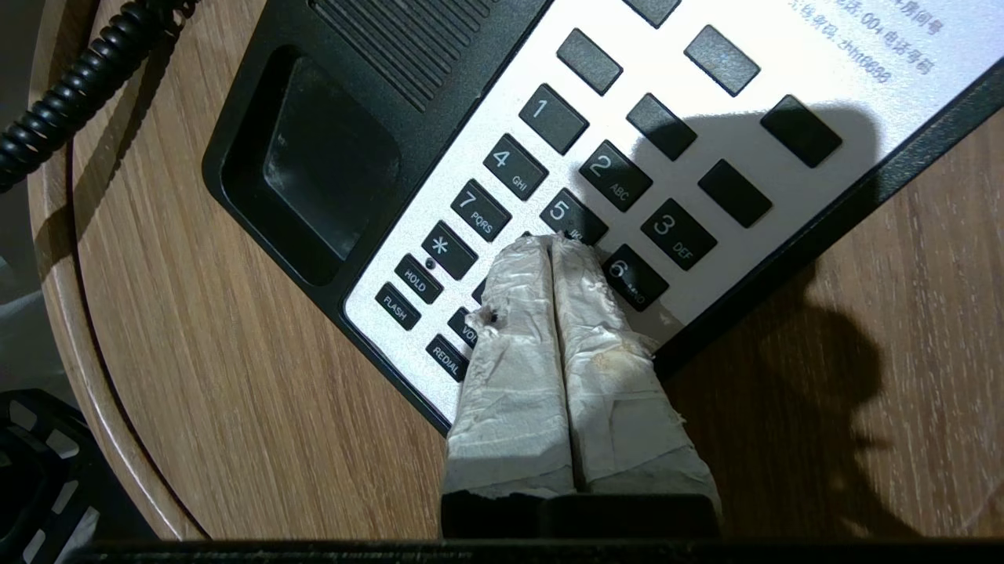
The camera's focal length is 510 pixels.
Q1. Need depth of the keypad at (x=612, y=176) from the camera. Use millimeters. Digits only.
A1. 122

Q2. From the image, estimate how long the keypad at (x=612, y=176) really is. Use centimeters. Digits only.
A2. 1.5

